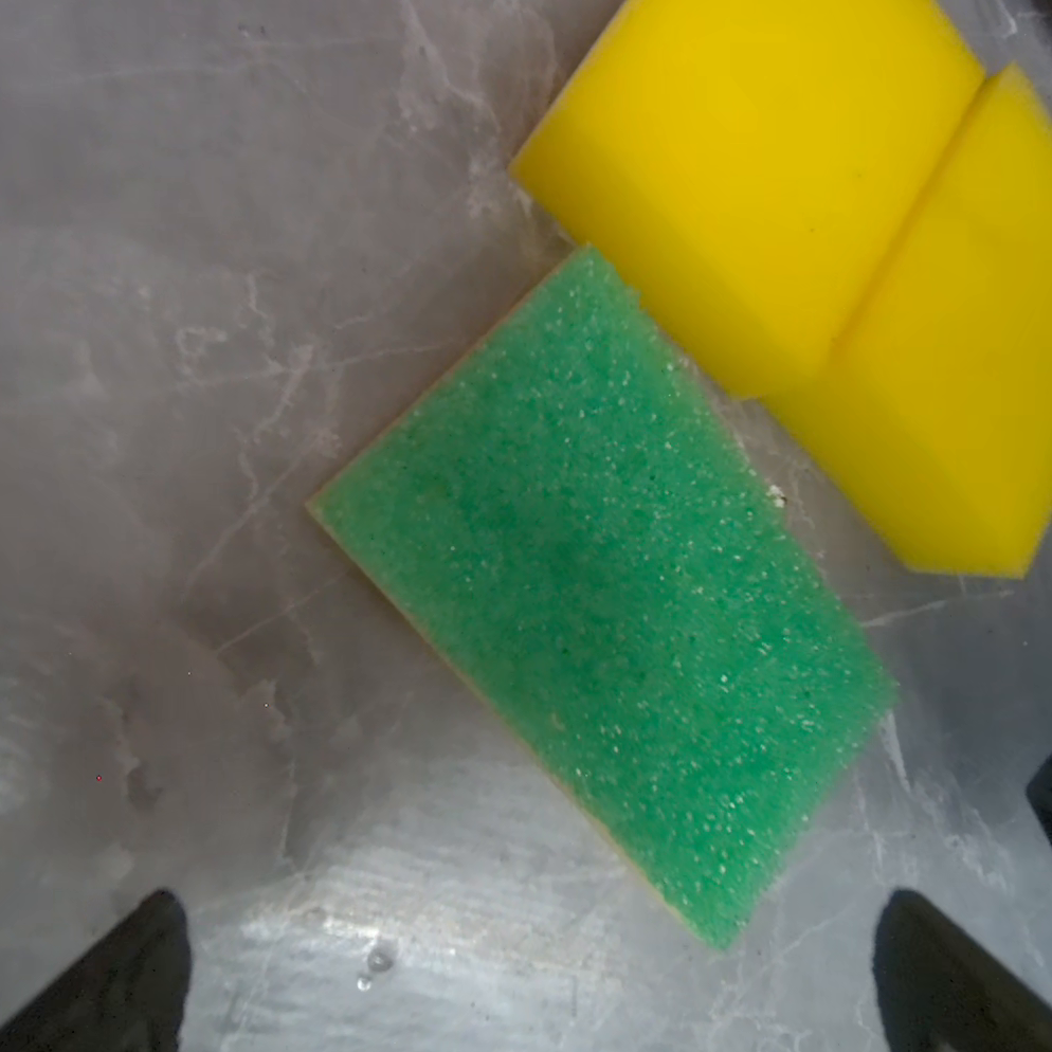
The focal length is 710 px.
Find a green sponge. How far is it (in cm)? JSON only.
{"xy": [557, 512], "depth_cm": 12.8}
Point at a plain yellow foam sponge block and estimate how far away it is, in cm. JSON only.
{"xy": [747, 129], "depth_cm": 13.6}
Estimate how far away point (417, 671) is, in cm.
13.9
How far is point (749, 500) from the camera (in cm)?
14.4
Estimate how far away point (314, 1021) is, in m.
0.133
